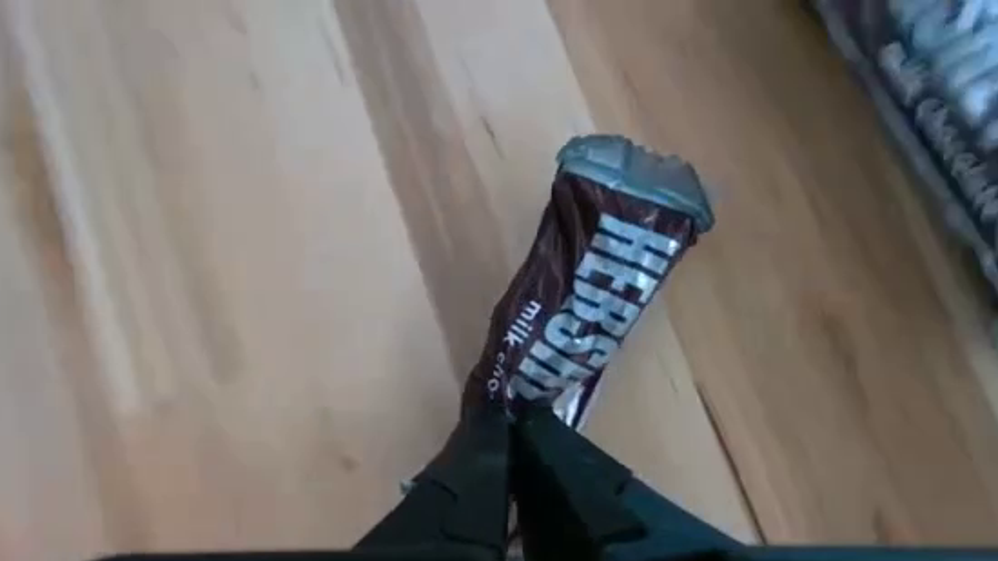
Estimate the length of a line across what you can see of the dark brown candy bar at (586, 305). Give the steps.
Physical size ≈ 4.4 cm
Opposite edges: (546, 404), (650, 152)
Size in the image = sqrt((650 - 546)^2 + (404 - 152)^2) = 273 px
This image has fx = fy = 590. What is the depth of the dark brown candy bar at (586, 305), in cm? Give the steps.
Depth = focal length * physical size / size in the image = 590 * 4.4 / 273 = 9.5 cm
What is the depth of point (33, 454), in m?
0.152
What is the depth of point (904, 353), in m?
0.102
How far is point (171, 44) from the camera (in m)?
0.146
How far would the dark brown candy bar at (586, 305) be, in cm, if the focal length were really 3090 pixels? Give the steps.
Depth = focal length * physical size / size in the image = 3090 * 4.4 / 273 = 49.8 cm
